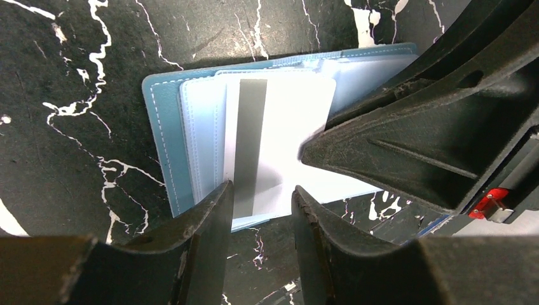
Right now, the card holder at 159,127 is 6 cm from the gripper tips.
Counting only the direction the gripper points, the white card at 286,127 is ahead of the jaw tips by 2 cm.
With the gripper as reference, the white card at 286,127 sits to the right.
